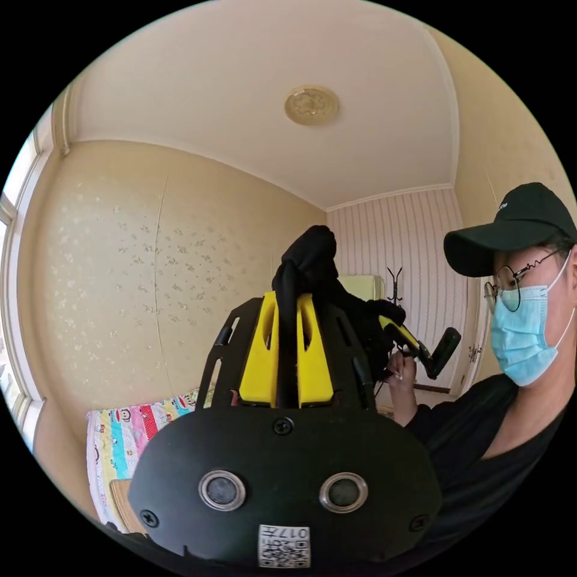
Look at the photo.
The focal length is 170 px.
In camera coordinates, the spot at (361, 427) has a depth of 4.5cm.
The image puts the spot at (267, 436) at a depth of 4.4cm.
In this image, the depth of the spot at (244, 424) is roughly 4.6cm.
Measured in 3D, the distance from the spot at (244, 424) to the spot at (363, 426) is 4.1cm.
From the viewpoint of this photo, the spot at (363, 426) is 4.5cm away.
